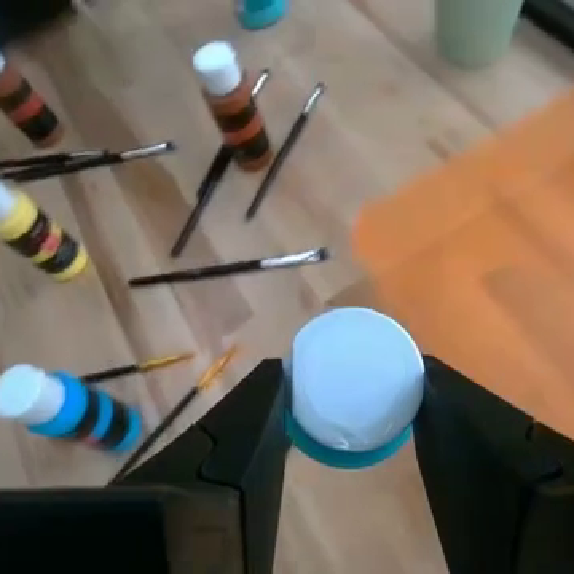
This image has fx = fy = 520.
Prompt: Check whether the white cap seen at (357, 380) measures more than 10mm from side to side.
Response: Yes.

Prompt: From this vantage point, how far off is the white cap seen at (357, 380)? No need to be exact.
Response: Around 9cm.

